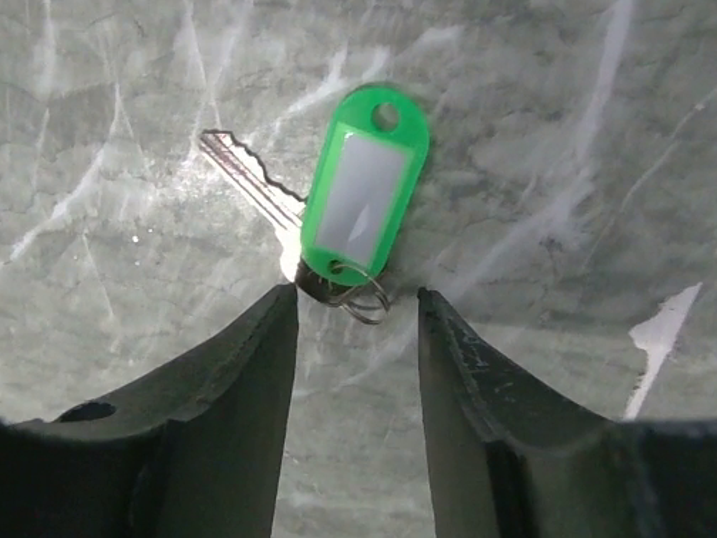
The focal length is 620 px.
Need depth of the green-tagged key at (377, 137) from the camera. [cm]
13.2 cm
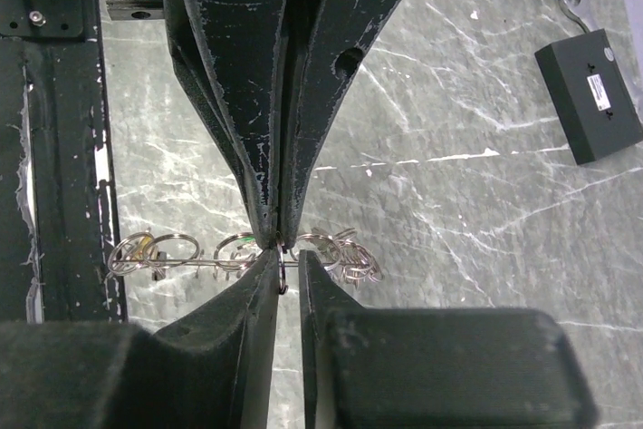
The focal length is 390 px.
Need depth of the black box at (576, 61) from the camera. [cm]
49.8 cm
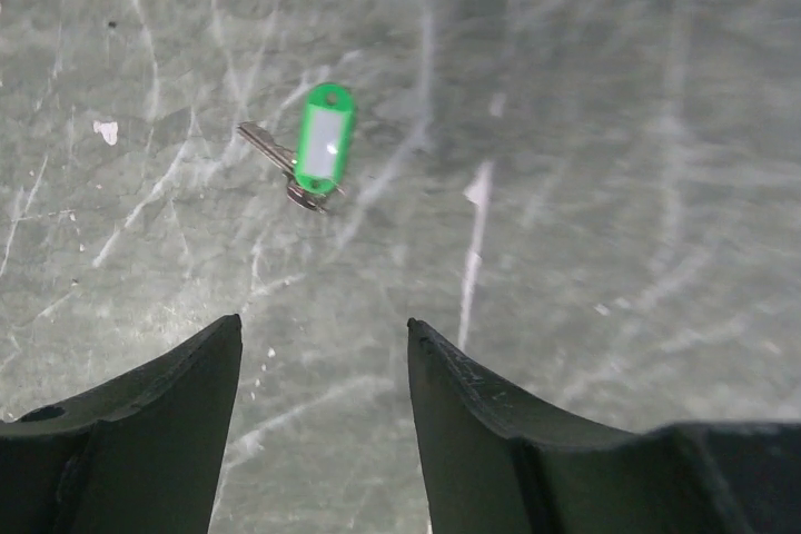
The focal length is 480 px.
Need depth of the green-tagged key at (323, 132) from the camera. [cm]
21.9 cm
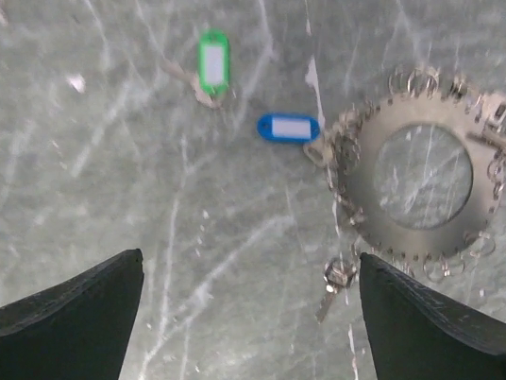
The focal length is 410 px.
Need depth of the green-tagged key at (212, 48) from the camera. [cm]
30.7 cm
